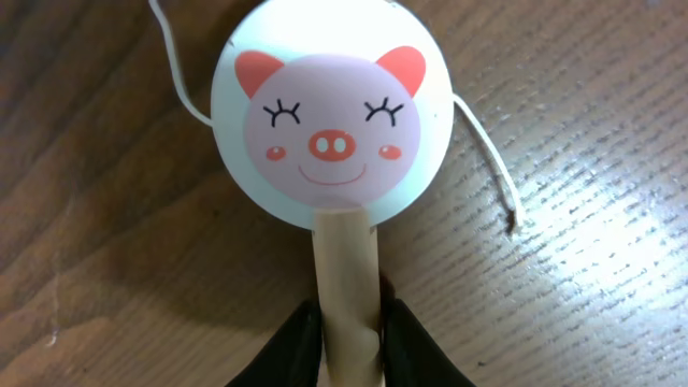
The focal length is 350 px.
<question>Please tell me the depth of point <577, 28> as seen from the camera.</question>
<answer>Roughly 2.7 inches.</answer>
<question>Can you tell how far point <204, 163> is from the camera?</question>
<answer>I'd say 3.4 inches.</answer>
<question>How far does point <225, 234> lie from the point of view of this shot?</question>
<answer>Depth: 3.7 inches.</answer>
<question>Find the distance between point <214, 67> and the camera.</question>
<answer>About 3.1 inches.</answer>
<question>How far back from the lens is point <147, 40>?</question>
<answer>It's 3.1 inches away.</answer>
<question>How far away from the viewer does point <342, 260> sit?</question>
<answer>Around 3.2 inches.</answer>
